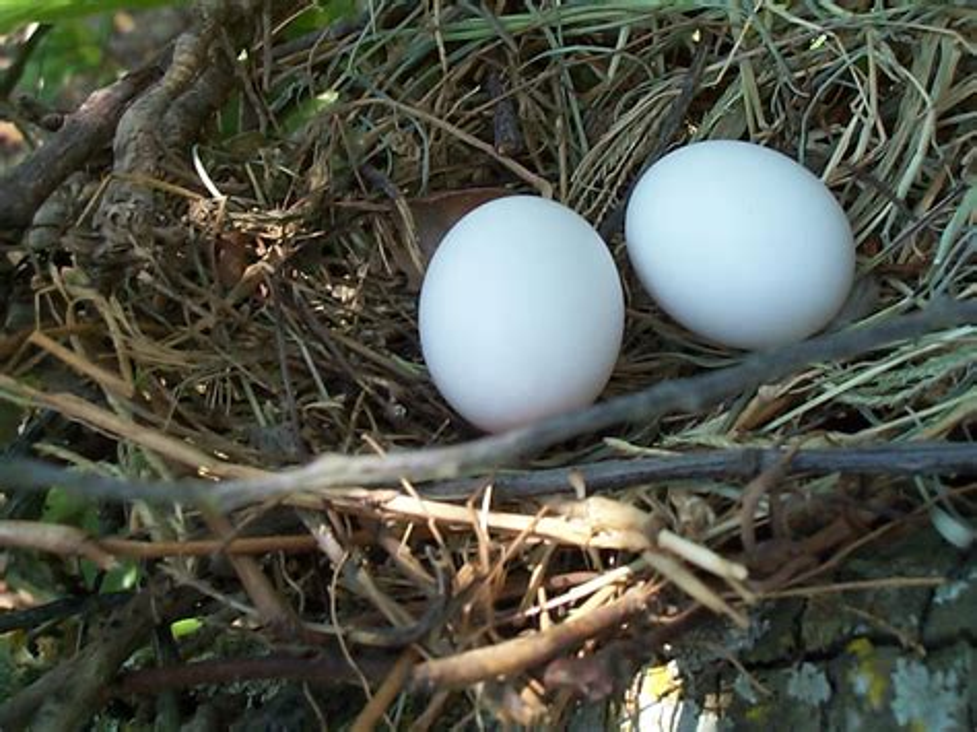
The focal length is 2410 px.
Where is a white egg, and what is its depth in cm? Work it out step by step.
Pixel: (520, 312)
Opposite edges: (503, 429), (538, 198)
Size in pixels = sqrt((538 - 503)**2 + (429 - 198)**2) = 234 px
Actual size ~ 3.4 cm
Depth = focal length * actual size / size in pixels = 2410 * 3.4 / 234 = 35.0 cm
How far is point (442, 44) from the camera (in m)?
0.410
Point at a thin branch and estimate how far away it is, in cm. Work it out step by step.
Pixel: (256, 671)
Opposite edges: (120, 681), (392, 662)
Size in pixels = sqrt((392 - 120)**2 + (681 - 662)**2) = 273 px
Actual size ~ 3.7 cm
Depth = focal length * actual size / size in pixels = 2410 * 3.7 / 273 = 32.7 cm
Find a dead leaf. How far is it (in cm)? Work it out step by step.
Pixel: (440, 223)
Opposite edges: (400, 269), (473, 188)
Size in pixels = sqrt((473 - 400)**2 + (269 - 188)**2) = 109 px
Actual size ~ 1.8 cm
Depth = focal length * actual size / size in pixels = 2410 * 1.8 / 109 = 39.8 cm
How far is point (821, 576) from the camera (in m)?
0.319
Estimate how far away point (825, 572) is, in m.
0.317
